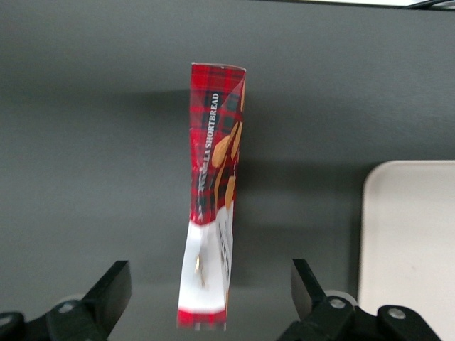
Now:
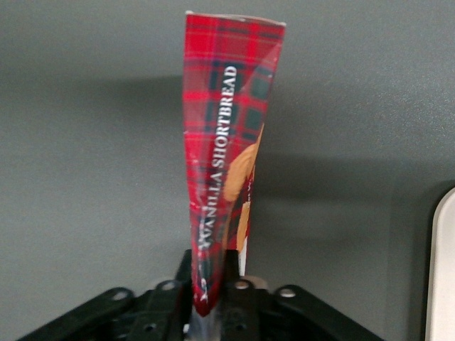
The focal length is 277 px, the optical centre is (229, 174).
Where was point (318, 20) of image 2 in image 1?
[282, 51]
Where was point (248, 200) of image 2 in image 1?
[234, 175]
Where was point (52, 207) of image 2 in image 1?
[97, 182]
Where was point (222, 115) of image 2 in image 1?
[210, 120]
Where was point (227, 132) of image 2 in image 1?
[213, 129]
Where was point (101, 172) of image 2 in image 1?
[131, 157]
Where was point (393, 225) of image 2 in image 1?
[337, 193]
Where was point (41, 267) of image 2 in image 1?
[89, 225]
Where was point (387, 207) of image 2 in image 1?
[332, 181]
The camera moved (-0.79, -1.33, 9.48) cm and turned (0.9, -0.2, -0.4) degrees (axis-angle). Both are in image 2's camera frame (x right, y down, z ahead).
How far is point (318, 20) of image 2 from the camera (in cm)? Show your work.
In image 1: (282, 51)
Lens distortion: small
Without the rotation = (282, 51) rotated by (-0.9, 0.2, 0.4) degrees = (283, 56)
Disparity in y = 56 - 20 = 36 px
Pixels from centre = 56 - 174 = -118 px
Depth = (focal length × move down - pixels from centre × move ahead) / disparity = (277 × (-1.33) - (-118) × 9.48) / 36 = (-368.41 - (-1118.64)) / 36 = 750.23 / 36 = 20.8 cm
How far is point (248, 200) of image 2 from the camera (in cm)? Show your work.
In image 1: (234, 175)
Lens distortion: small
Without the rotation = (234, 175) rotated by (-0.9, 0.2, 0.4) degrees = (235, 179)
Disparity in y = 179 - 200 = -21 px
Pixels from centre = 179 - 174 = 5 px
Depth = (focal length × move down - pixels from centre × move ahead) / disparity = (277 × (-1.33) - 5 × 9.48) / (-21) = (-368.41 - 47.4) / (-21) = -415.81 / (-21) = 19.8 cm
